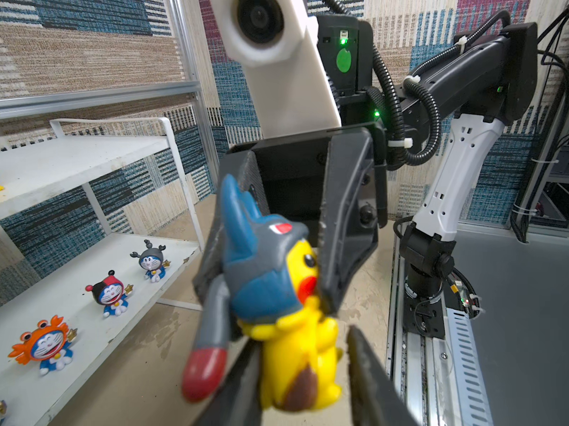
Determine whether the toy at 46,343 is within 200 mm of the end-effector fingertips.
No.
